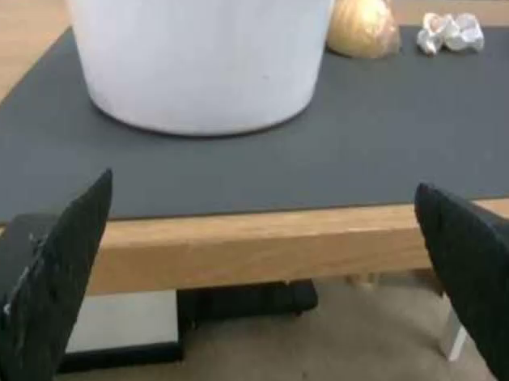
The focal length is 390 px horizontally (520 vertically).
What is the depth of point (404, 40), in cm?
49.7
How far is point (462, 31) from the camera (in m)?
0.456
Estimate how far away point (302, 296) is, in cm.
130.2
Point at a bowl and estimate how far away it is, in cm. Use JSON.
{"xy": [201, 31], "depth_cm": 23.3}
